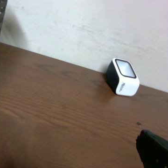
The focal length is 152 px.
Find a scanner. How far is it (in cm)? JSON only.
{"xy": [123, 77], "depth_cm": 50.2}
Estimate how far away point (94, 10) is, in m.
0.524
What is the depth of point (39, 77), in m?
0.466
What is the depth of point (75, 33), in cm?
56.7
